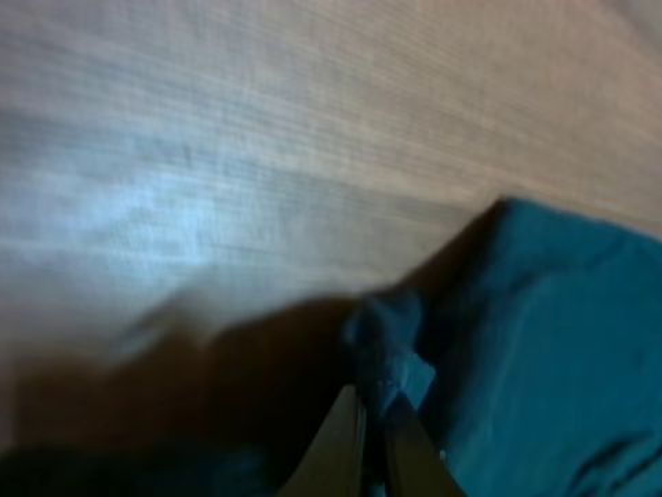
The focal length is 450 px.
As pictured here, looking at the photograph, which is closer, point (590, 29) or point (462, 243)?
point (462, 243)

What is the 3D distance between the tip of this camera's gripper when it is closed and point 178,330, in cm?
7.2

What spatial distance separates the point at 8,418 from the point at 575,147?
11.55 inches

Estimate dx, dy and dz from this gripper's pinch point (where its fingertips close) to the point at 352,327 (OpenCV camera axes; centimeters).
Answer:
(0.0, -0.4, 7.6)

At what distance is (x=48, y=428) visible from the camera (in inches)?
4.91

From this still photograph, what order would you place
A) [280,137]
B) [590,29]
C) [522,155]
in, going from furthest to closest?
[590,29], [522,155], [280,137]

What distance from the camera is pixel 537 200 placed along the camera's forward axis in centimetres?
24.2

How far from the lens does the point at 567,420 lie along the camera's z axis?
25.4cm

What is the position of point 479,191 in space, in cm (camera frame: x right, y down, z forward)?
(7.3, -2.8, 21.5)

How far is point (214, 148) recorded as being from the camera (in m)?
0.144

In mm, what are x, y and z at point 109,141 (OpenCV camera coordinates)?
(-60, -29, 128)

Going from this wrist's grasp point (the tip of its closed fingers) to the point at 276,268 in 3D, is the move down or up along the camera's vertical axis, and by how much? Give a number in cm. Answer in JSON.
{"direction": "up", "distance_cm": 2.7}

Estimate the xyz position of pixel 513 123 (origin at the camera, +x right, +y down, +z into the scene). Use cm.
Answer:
(9.6, -6.6, 22.7)

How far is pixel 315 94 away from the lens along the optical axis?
6.36 inches

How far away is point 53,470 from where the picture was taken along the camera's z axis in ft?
0.412

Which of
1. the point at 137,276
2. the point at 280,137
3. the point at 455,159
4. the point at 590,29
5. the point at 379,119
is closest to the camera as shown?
the point at 137,276

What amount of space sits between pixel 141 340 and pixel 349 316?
0.242ft

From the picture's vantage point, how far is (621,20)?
0.287m

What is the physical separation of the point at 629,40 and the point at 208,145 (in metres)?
0.313

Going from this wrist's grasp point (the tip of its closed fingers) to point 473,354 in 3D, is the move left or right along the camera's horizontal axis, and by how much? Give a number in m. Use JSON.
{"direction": "right", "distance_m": 0.056}

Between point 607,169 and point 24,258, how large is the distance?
12.65 inches

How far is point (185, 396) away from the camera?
14.4cm

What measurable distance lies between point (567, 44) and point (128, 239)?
25.8 centimetres

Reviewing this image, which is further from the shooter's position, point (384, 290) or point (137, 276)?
point (384, 290)

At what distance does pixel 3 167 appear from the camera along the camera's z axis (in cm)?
11.6

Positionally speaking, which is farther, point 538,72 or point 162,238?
point 538,72

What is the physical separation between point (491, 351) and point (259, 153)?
135mm
